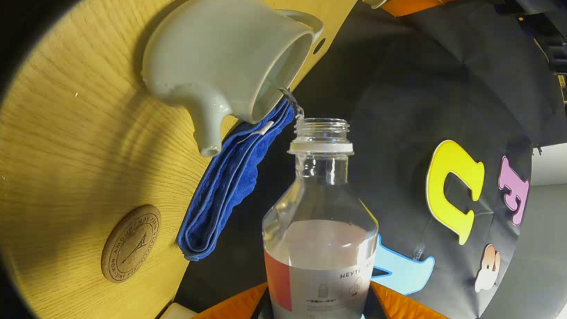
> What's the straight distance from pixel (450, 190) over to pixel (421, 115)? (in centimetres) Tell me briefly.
About 30.4 cm apart.
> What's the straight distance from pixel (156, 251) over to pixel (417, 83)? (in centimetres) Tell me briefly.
About 91.7 cm apart.
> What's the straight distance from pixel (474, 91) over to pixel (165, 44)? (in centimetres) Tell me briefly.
About 114.2 cm apart.
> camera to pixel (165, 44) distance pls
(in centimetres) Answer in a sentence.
That's 8.9 cm.
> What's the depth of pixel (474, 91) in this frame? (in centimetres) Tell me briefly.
70.8 cm, roughly.
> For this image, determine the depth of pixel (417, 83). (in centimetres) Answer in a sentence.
I'd estimate 68.7 cm.
